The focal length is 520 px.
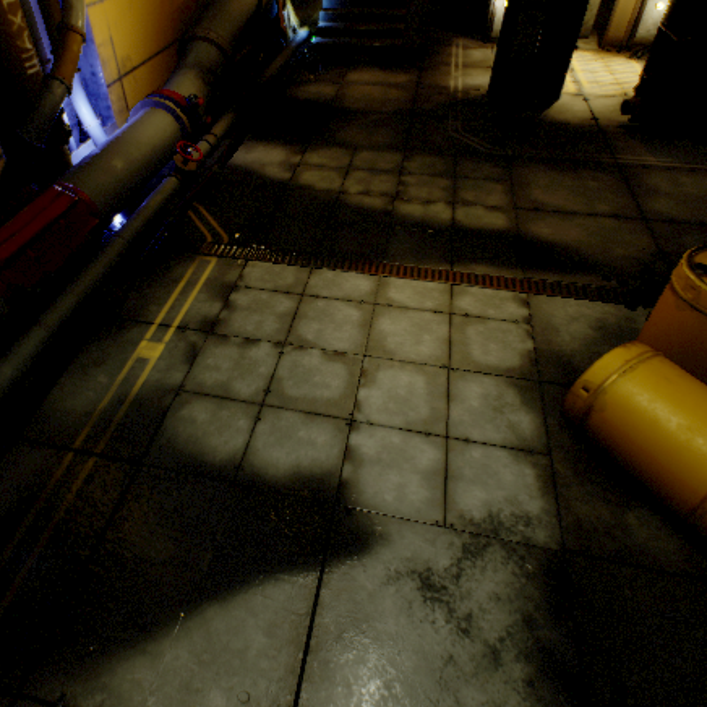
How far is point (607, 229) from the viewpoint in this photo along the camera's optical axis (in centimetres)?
650

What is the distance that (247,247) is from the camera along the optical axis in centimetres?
594

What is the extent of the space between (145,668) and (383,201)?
5.63 metres

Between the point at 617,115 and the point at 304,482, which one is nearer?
the point at 304,482

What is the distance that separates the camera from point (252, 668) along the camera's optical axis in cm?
300

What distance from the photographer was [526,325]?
5.20 metres

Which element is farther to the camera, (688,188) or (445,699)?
(688,188)

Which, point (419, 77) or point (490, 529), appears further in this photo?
point (419, 77)

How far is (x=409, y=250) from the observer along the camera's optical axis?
19.8ft

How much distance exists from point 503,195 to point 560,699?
5.67 m

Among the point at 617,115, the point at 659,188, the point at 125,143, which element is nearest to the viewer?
the point at 125,143

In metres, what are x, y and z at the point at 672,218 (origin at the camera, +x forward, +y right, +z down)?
(6.74, 3.83, -1.68)

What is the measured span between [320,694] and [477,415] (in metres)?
2.30

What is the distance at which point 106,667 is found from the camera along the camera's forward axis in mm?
2923

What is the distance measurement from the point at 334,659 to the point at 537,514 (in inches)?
65.7

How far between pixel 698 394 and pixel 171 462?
361cm

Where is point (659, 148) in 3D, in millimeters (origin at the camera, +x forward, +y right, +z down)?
(8208, 4523, -3111)

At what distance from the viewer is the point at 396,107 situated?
9.24 m

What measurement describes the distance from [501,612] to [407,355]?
85.0 inches

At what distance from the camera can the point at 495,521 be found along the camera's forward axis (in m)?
3.75

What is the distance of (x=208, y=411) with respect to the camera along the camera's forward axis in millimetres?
4232

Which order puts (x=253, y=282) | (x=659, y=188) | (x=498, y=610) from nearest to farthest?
(x=498, y=610) < (x=253, y=282) < (x=659, y=188)

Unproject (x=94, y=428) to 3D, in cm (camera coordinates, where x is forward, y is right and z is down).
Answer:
(403, -211, 61)
